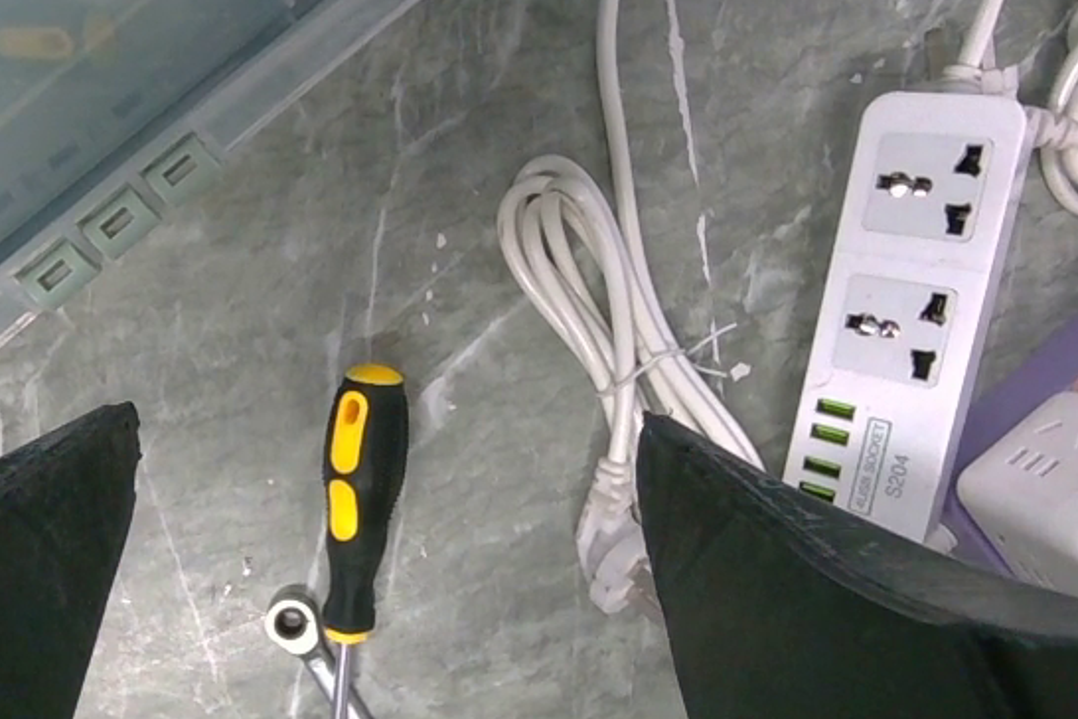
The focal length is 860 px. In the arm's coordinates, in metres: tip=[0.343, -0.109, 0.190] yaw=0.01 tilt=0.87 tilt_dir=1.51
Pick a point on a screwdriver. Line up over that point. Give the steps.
Screwdriver: pixel (368, 443)
Spot straight below the gripper: (367, 364)
Offset right in the picture ≈ 0.000 m
Offset up in the picture ≈ -0.027 m
Picture right, in the arm's axes = (cos(yaw), sin(yaw)) = (cos(0.01), sin(0.01)) = (1.000, 0.010)
Picture up, in the arm's axes = (-sin(yaw), cos(yaw)) = (-0.010, 1.000)
Move = offset right × picture right + offset up × picture up = 0.000 × (1.000, 0.010) + (-0.027) × (-0.010, 1.000) = (0.000, -0.027) m
Target = tip + move = (0.343, -0.109) + (0.000, -0.027) = (0.343, -0.136) m
Distance to move = √(0.000² + (-0.027)²) = 0.027 m
Lined up already (within 0.02 m)? 0.027 ≥ 0.02, so no
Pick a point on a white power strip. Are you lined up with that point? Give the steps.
White power strip: pixel (942, 151)
Spot straight below the gripper: (367, 364)
Offset right in the picture ≈ 0.189 m
Offset up in the picture ≈ 0.074 m
Picture right, in the arm's axes = (cos(yaw), sin(yaw)) = (cos(0.01), sin(0.01)) = (1.000, 0.010)
Picture up, in the arm's axes = (-sin(yaw), cos(yaw)) = (-0.010, 1.000)
Move = offset right × picture right + offset up × picture up = 0.189 × (1.000, 0.010) + 0.074 × (-0.010, 1.000) = (0.188, 0.076) m
Target = tip + move = (0.343, -0.109) + (0.188, 0.076) = (0.531, -0.033) m
Distance to move = √(0.188² + 0.076²) = 0.203 m
Lined up (within 0.02 m)? 0.203 ≥ 0.02, so no
